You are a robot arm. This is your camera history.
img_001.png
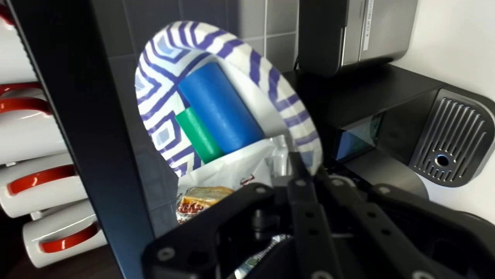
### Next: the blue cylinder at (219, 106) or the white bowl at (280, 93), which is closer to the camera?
The white bowl.

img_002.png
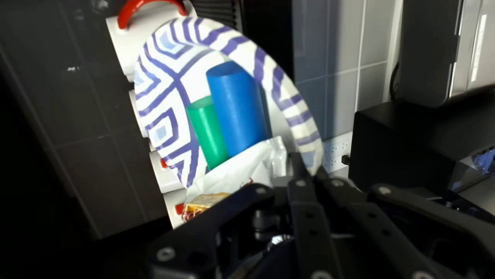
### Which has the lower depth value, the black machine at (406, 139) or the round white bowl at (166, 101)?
The round white bowl.

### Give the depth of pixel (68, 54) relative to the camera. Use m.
0.472 metres.

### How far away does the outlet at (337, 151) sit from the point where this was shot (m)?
0.830 metres.

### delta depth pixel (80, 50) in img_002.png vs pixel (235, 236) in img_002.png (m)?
0.363 metres.

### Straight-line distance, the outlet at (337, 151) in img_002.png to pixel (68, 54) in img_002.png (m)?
0.685 metres.

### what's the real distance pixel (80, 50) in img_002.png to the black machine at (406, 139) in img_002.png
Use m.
0.597 metres.

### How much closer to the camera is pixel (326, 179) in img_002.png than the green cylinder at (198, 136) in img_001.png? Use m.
0.080 metres.

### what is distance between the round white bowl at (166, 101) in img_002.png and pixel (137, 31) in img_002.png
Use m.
0.186 metres.

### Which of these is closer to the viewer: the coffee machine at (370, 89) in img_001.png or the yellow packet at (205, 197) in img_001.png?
The yellow packet.

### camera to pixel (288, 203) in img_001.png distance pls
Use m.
0.118 metres.

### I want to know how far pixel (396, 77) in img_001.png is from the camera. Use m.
0.580 metres.

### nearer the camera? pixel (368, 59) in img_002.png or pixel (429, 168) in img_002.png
Pixel (429, 168) in img_002.png.

